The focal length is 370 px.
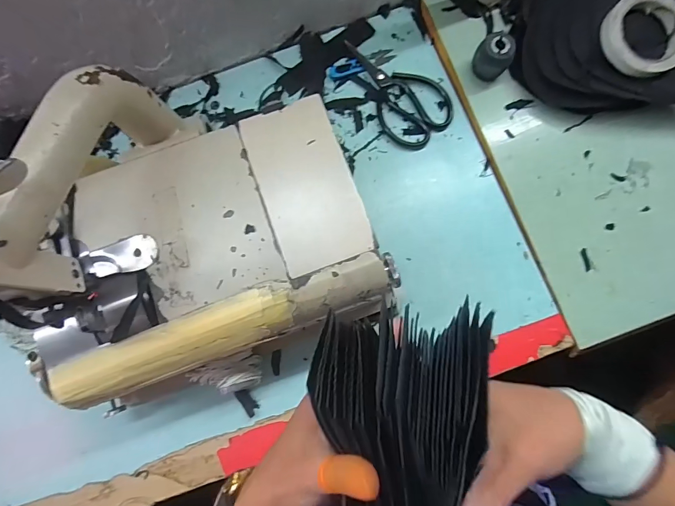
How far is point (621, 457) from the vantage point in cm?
23.4

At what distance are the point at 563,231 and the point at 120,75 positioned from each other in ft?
1.733

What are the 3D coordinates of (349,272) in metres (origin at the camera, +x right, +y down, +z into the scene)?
(0.011, 0.018, 0.362)

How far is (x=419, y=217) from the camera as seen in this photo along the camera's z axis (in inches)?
20.36

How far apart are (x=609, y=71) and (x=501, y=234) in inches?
9.44

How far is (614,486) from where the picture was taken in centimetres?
23.8

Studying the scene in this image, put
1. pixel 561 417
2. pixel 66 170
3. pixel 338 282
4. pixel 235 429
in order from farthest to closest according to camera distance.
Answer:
pixel 235 429
pixel 338 282
pixel 66 170
pixel 561 417

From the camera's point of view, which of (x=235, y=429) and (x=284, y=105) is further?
(x=235, y=429)

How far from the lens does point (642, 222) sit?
0.496 metres

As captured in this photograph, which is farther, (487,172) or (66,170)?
(487,172)

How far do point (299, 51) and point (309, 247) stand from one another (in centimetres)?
35.3

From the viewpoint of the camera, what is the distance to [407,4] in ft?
1.871

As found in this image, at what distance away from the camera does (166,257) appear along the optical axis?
0.371 m

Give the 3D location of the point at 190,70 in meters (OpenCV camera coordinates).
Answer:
(-0.216, -0.269, 0.553)

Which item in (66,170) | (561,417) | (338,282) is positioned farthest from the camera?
(338,282)

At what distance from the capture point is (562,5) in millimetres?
486

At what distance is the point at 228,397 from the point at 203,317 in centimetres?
17.5

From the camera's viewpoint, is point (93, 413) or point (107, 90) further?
point (93, 413)

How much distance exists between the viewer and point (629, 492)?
23.5 centimetres

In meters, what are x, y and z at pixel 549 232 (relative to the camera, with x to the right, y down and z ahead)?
(0.280, -0.028, 0.496)

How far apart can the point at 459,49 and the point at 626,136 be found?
0.256 meters

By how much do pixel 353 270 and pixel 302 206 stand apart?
0.082m

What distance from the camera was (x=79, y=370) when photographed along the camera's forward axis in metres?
0.356
